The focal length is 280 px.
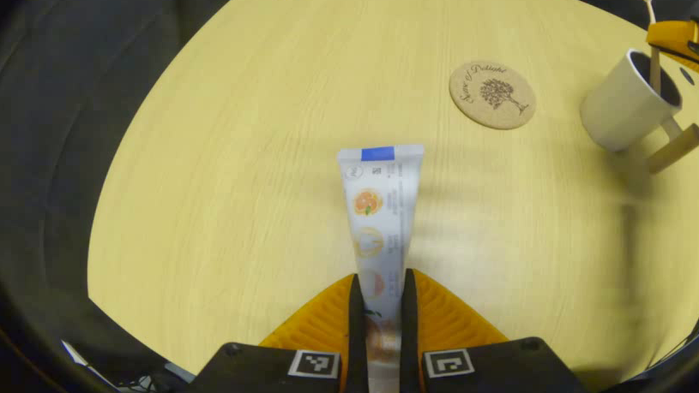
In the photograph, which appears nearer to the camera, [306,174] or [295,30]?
[306,174]

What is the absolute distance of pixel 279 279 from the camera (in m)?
0.234

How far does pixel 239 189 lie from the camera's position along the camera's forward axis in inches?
10.46

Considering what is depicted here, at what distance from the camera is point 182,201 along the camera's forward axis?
0.891 ft

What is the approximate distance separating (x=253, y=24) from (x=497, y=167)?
1.474 feet

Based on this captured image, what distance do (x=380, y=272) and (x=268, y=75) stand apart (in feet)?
1.008

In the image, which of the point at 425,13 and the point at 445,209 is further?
the point at 425,13

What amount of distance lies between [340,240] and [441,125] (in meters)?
0.160

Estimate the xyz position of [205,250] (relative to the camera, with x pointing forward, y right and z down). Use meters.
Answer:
(0.251, -0.148, 0.067)

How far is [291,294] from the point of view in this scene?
229 millimetres

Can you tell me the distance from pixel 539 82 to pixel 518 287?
0.274 m

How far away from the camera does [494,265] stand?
208 millimetres

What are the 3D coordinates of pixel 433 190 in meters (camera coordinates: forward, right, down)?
(0.238, 0.075, -0.005)

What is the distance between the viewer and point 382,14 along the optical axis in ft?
1.063

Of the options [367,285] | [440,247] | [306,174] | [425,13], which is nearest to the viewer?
[367,285]

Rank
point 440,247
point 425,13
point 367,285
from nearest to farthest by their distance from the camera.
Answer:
1. point 367,285
2. point 440,247
3. point 425,13

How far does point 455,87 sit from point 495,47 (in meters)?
0.118

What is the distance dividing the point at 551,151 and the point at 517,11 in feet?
1.061

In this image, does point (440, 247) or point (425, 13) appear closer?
point (440, 247)

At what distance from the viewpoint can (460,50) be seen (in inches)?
11.14

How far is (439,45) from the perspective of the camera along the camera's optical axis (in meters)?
0.290

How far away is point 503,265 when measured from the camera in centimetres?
20.6

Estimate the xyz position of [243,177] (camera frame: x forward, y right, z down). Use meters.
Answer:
(0.269, -0.110, -0.019)
